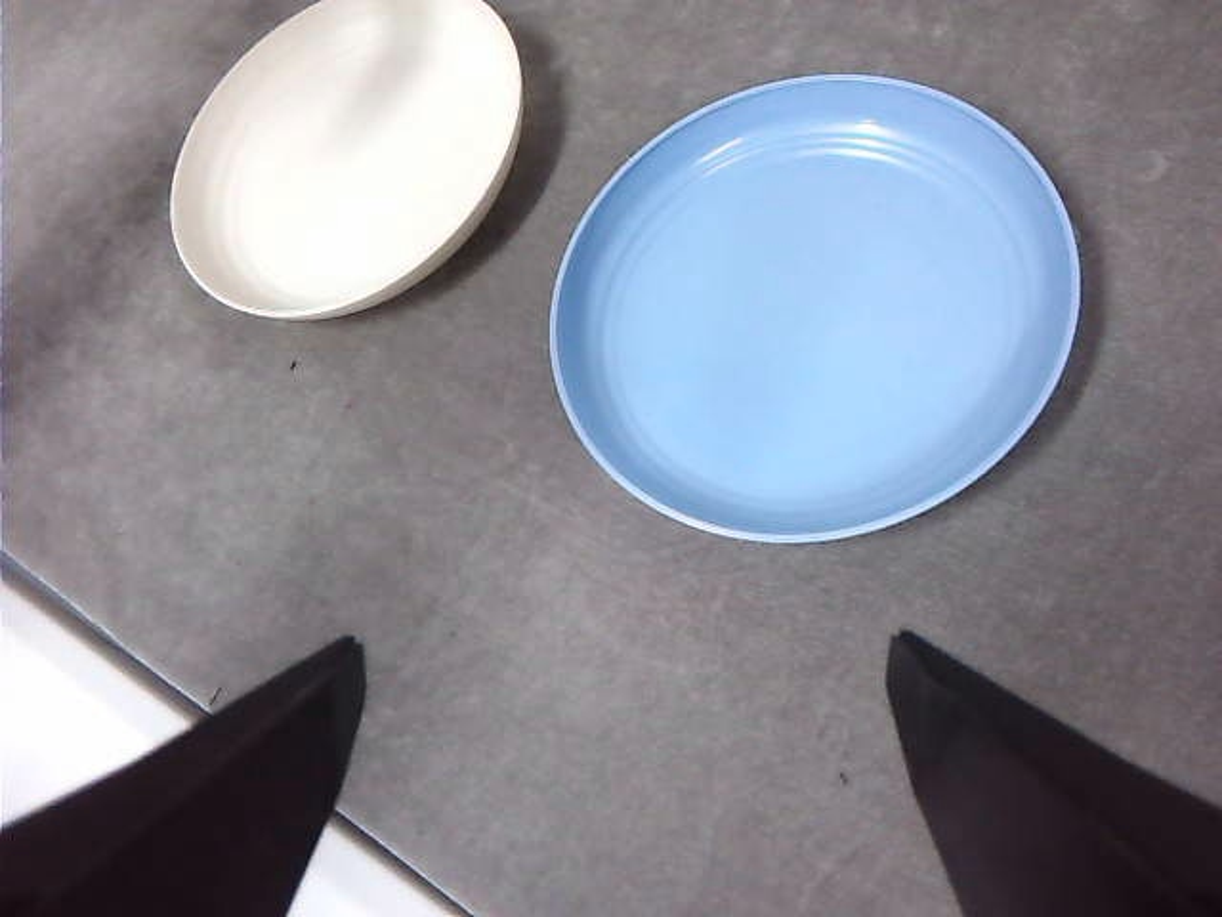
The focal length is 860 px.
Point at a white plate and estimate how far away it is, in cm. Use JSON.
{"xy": [346, 157], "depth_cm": 45.6}
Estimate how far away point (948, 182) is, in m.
0.35
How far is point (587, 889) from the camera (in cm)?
30.6
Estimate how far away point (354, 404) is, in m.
0.41
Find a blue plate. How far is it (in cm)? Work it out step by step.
Position in the image: (816, 300)
Edges: (552, 309), (1077, 309)
Size in the image = 1077 - 552 = 525 px
Real size ≈ 19.7 cm
Distance = focal length * real size / size in the image = 860 * 19.7 / 525 = 32.3 cm
